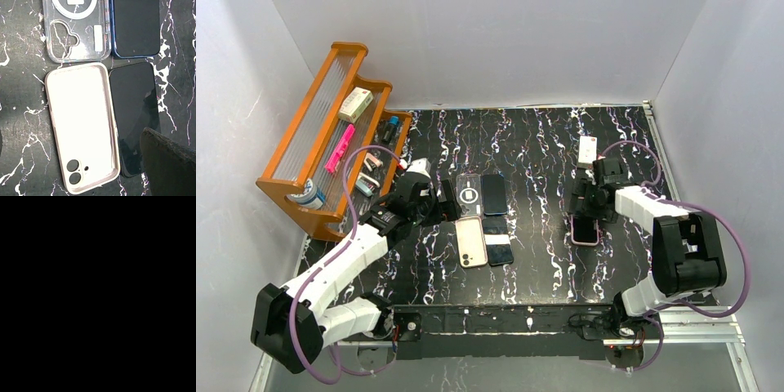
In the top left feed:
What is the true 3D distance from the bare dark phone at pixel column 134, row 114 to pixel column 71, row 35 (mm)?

129 millimetres

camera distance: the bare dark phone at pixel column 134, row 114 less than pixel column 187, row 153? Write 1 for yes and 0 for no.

0

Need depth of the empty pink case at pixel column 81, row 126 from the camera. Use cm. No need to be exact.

28 centimetres

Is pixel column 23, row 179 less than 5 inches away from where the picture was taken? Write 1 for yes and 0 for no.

0

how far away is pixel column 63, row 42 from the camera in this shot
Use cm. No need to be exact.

26 centimetres

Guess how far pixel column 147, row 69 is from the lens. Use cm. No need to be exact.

31 centimetres

